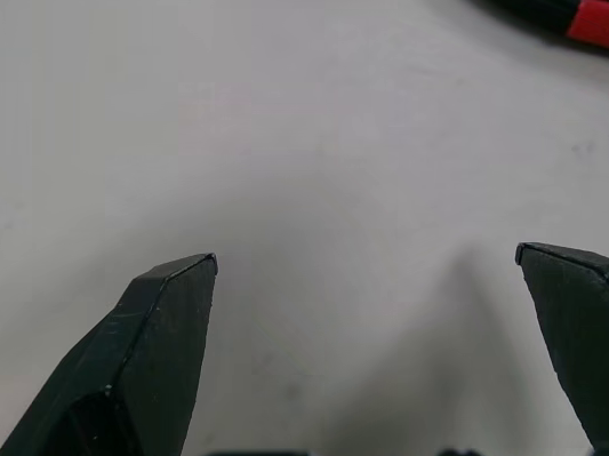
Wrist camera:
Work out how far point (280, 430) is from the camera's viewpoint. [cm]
10.5 cm
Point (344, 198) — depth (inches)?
5.4 in
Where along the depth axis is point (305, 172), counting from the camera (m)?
0.143 m
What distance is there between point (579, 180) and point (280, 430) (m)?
0.112 m
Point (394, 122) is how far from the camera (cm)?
15.0 cm
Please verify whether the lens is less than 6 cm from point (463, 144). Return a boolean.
false
